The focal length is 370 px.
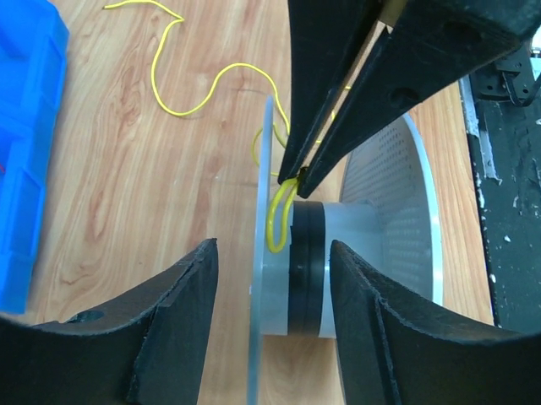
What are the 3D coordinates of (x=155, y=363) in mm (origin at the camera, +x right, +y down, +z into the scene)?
(-23, 31, 71)

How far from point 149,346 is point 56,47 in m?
0.408

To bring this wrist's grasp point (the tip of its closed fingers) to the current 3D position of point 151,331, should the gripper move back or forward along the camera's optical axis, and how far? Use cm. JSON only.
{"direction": "back", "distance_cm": 7.9}

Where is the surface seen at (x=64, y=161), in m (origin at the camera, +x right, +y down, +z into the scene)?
(-0.205, -0.041, 0.366)

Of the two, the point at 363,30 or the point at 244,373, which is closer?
the point at 363,30

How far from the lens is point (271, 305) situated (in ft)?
0.626

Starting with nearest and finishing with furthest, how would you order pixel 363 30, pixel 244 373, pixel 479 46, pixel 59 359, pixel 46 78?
pixel 59 359 → pixel 479 46 → pixel 363 30 → pixel 244 373 → pixel 46 78

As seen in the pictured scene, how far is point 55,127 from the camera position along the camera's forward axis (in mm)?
382

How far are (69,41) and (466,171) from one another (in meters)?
0.471

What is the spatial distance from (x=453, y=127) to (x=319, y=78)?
34.1 cm

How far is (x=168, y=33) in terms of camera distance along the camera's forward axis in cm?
44.4

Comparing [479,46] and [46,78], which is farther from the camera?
[46,78]

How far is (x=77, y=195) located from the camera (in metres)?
0.351

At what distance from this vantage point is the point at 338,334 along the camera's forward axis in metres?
0.122

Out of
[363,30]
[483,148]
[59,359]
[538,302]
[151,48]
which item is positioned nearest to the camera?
[59,359]

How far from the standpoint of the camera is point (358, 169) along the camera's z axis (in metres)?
0.240

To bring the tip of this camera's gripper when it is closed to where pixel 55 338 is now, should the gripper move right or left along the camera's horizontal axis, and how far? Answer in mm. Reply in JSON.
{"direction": "left", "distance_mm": 26}

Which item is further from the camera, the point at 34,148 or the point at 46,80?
the point at 46,80

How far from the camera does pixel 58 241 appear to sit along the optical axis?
33.1 centimetres

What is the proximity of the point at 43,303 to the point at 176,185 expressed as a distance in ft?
0.497

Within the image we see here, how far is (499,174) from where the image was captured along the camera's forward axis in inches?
14.50

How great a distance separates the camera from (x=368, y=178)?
0.215 metres

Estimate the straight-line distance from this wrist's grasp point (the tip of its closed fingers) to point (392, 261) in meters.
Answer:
0.059

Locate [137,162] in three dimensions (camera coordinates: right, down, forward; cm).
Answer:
(-13.3, -4.0, 36.8)

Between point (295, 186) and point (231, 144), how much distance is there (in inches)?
9.11

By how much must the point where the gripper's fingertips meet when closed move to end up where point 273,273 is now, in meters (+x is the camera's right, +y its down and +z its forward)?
(0.001, 0.018, 0.038)

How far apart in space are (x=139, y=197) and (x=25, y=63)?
0.734ft
